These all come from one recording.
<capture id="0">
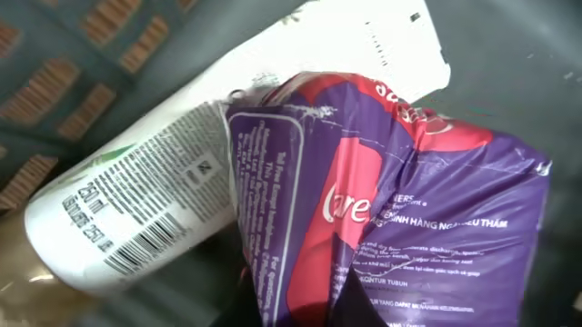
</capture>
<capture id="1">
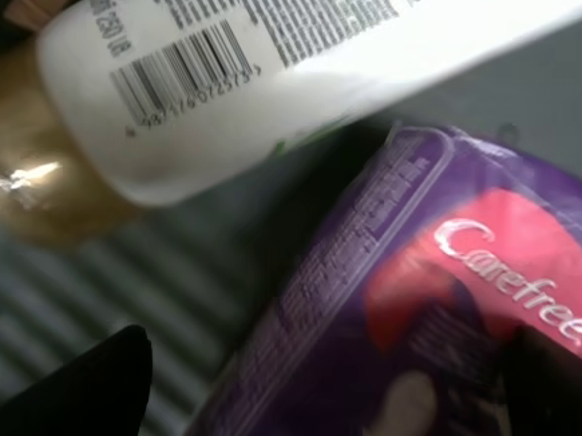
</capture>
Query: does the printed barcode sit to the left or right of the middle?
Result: left
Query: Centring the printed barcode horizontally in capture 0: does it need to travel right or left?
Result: right
